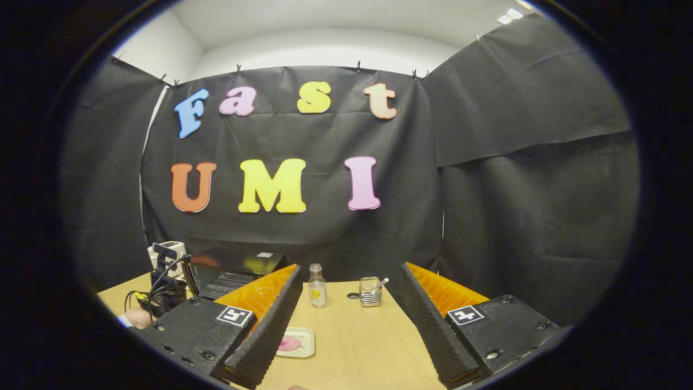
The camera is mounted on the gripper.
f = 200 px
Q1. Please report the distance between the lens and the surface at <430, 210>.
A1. Maybe 39.0 in.

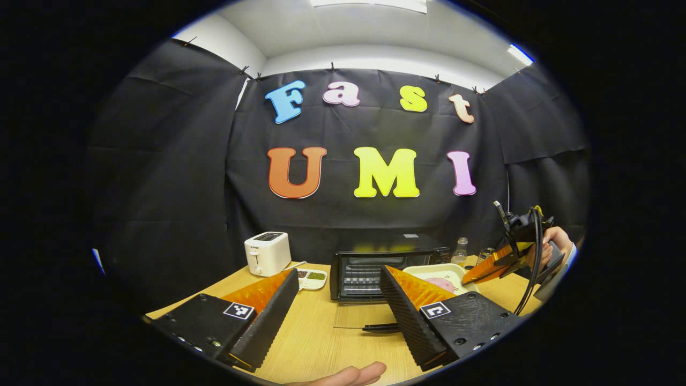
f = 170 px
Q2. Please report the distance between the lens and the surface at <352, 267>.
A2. Maybe 23.2 in.

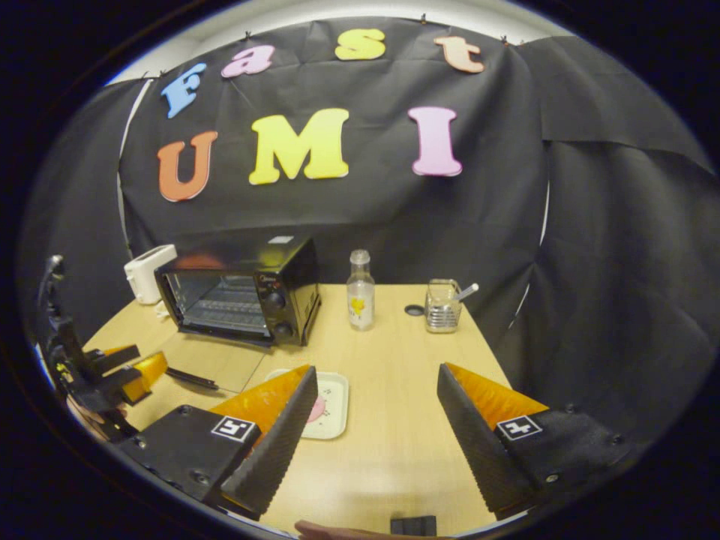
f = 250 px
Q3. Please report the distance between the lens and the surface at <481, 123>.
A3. Maybe 24.5 in.

